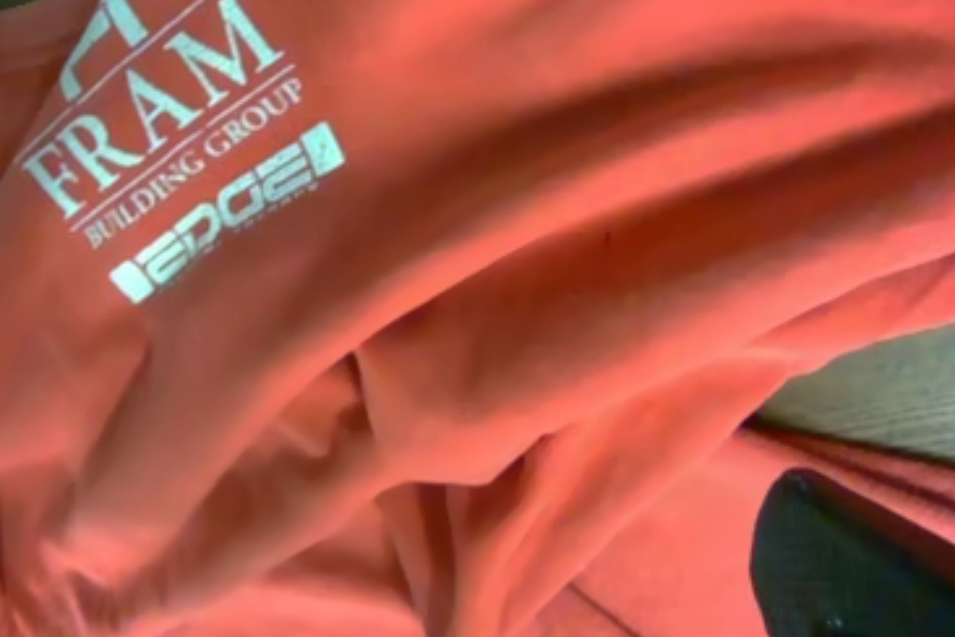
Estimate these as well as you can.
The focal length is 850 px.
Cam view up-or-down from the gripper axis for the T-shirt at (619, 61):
up
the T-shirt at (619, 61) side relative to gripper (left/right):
right
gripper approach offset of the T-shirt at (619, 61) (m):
0.15
